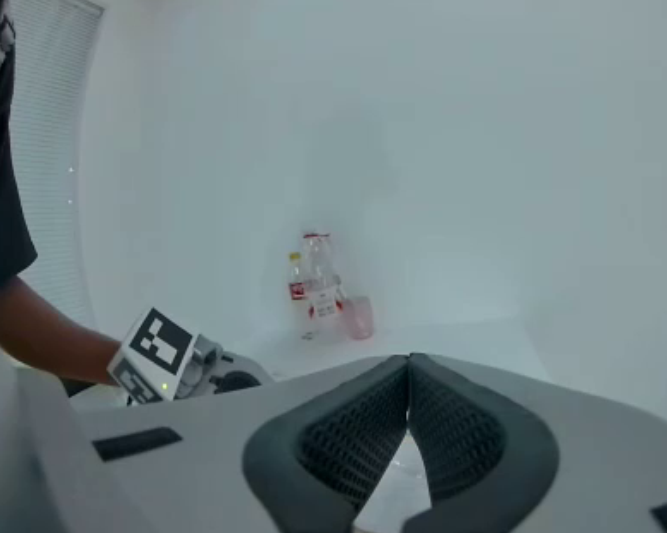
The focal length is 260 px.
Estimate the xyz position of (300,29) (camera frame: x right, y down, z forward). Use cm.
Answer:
(-15.5, -73.0, 64.6)

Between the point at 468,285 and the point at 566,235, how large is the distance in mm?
278

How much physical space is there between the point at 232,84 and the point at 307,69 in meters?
0.312

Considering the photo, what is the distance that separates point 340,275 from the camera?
72.9 cm

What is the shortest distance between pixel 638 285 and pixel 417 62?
0.851 m

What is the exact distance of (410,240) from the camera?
0.624m

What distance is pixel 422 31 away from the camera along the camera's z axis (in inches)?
19.38

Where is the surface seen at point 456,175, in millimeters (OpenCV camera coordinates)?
(287, -216, 540)

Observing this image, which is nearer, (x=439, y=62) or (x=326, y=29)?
(x=439, y=62)

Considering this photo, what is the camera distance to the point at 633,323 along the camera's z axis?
0.394 meters

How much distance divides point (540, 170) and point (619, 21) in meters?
0.560

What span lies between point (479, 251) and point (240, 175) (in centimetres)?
74.8

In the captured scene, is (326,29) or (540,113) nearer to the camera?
(540,113)

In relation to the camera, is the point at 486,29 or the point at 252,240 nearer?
the point at 486,29

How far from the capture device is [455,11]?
43.8 cm

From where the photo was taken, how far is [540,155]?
437 millimetres

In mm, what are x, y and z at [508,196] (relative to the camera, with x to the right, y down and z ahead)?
(403, -160, 495)

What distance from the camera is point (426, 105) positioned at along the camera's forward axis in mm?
535

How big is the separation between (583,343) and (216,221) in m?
1.181

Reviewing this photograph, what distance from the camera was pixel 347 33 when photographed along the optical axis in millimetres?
584

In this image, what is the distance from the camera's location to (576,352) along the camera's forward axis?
48.3 cm
